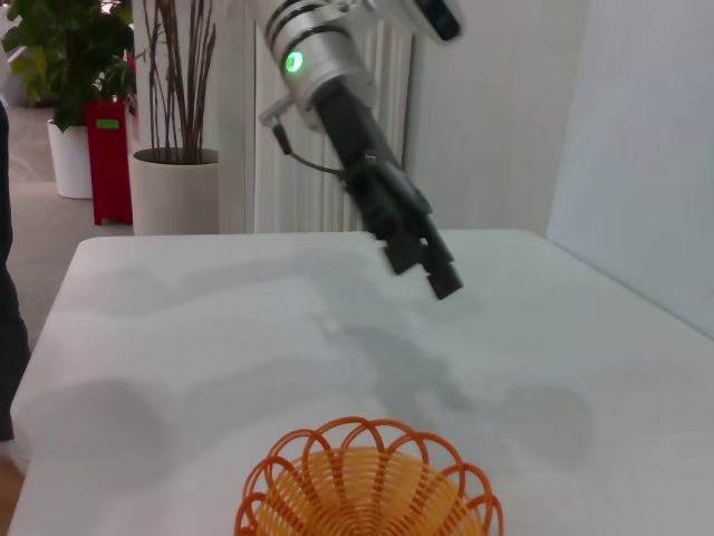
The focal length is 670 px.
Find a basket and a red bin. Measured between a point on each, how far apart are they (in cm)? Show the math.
Basket: pixel (368, 486), depth ≈ 37.8 cm
Red bin: pixel (109, 156), depth ≈ 317.3 cm
Offset in the image plane ≈ 135.3 cm
Depth offset = 317.3 - 37.8 = 279.5 cm
Total distance = √(offset in the image plane² + depth offset²) = √(135.3² + 279.5²) = 310.5 cm
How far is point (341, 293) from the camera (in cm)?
72.9
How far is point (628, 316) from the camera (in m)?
0.709
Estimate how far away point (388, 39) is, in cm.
161.7
